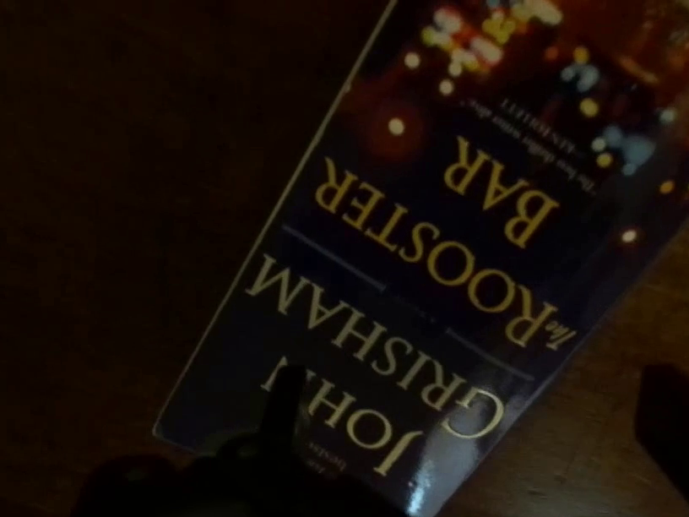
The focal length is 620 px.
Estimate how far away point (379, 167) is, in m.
0.180
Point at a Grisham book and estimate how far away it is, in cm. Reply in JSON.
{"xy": [544, 123], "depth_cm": 17.3}
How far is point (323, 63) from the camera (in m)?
0.193
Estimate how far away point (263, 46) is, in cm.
19.3
